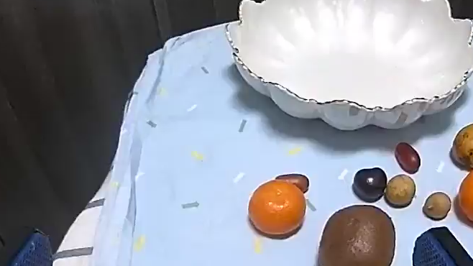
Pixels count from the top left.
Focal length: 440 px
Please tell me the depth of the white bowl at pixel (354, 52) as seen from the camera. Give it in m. Roughly 0.543 metres from the viewpoint.
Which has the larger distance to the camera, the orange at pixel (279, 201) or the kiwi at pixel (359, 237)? I think the orange.
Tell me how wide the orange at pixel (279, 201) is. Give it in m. I'd put it at 0.045 metres.
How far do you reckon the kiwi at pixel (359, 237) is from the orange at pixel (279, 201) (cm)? ~7.4 centimetres
